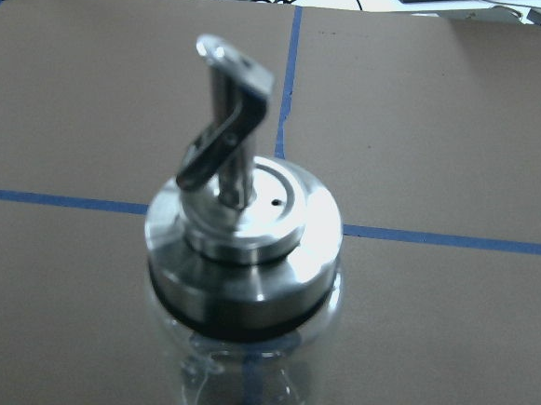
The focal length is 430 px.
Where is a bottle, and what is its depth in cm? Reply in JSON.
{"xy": [242, 230], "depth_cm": 10.0}
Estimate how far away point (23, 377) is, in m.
0.24
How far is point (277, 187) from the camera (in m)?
0.11
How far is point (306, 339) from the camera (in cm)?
11.4
